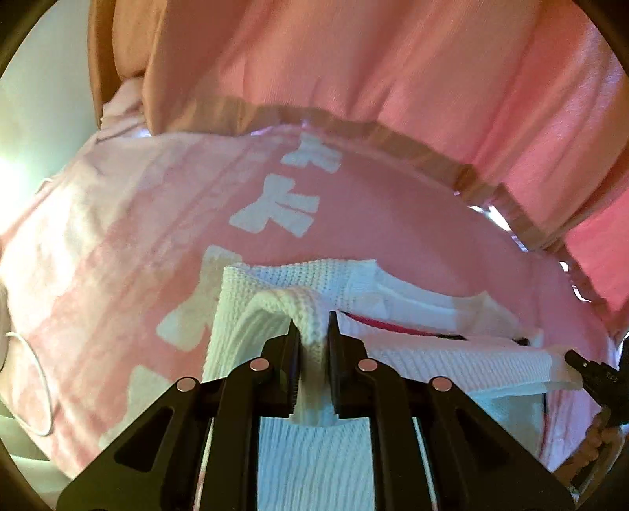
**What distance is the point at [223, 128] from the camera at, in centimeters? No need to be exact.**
I'd estimate 35 centimeters.

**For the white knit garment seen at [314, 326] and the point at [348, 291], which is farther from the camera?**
The point at [348, 291] is deeper.

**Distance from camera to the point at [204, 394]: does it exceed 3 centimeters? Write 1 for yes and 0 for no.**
1

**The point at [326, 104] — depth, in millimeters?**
Its depth is about 333 millimeters.

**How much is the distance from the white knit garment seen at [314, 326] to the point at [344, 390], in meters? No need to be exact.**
0.04 meters

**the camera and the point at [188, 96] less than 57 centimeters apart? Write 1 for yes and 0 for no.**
1

